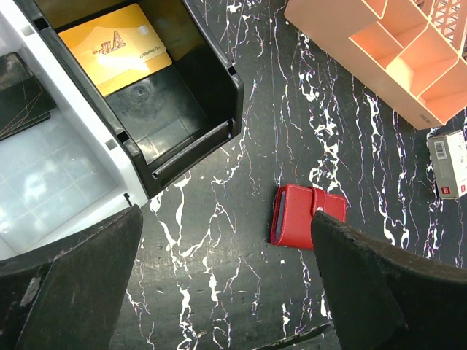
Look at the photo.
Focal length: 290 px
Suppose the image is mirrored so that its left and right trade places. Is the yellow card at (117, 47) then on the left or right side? right
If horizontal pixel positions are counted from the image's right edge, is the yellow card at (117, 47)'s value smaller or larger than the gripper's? larger
